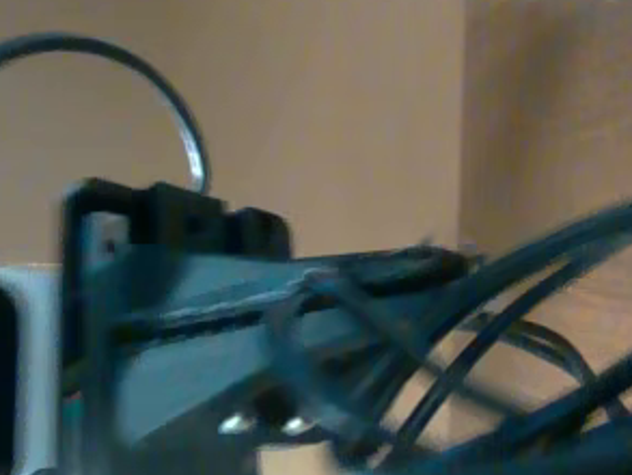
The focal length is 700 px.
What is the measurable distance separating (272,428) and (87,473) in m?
0.04

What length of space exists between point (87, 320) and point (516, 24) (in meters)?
0.73

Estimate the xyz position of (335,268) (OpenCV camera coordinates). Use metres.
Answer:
(0.004, 0.007, 0.146)

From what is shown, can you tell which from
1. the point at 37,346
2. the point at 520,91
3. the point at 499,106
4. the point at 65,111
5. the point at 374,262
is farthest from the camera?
the point at 65,111

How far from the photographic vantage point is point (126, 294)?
0.17m

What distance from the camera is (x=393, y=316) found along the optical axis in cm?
13.9

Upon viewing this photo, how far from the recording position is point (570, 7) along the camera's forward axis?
67.3 cm

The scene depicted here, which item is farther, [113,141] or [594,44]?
[113,141]

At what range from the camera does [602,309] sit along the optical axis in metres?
0.59

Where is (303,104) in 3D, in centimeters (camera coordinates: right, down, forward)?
(-1.8, -17.5, 93.0)

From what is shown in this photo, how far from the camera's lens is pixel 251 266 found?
0.512 feet

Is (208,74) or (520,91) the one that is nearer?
(520,91)

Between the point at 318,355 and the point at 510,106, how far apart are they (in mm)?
719

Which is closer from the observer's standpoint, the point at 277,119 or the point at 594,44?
the point at 594,44

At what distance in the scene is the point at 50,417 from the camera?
0.17 metres

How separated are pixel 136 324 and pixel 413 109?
83.0 centimetres

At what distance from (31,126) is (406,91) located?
1.615ft

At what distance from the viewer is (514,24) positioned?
2.633 ft

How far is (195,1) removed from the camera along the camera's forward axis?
0.92 m

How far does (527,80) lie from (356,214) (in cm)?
28.1

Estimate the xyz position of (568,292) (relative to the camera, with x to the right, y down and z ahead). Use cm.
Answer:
(23.3, 5.1, 65.2)

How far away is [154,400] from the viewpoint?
152 millimetres

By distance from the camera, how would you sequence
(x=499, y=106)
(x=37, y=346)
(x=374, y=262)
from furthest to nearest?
1. (x=499, y=106)
2. (x=37, y=346)
3. (x=374, y=262)
